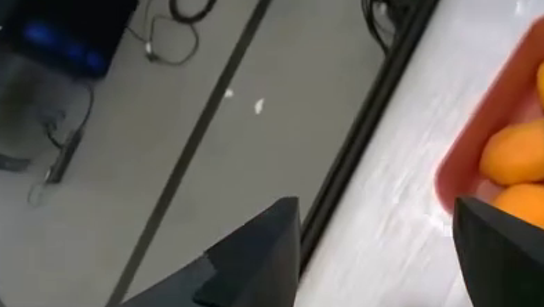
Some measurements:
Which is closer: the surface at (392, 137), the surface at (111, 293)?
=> the surface at (392, 137)
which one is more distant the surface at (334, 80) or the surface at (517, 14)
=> the surface at (334, 80)
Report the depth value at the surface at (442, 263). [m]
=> 0.4 m
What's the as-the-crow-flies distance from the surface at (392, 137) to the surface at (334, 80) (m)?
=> 1.1 m
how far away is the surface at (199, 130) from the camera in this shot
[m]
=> 1.9 m
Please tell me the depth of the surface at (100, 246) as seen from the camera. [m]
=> 2.1 m
